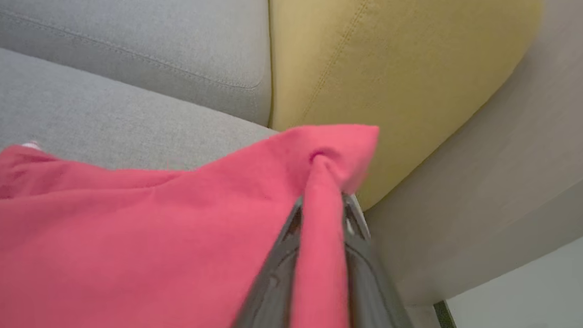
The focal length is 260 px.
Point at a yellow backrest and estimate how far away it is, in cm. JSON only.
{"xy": [394, 49], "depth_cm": 34.8}
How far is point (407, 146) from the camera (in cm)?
48.8
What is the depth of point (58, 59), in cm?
31.4
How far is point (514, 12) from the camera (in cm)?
33.9
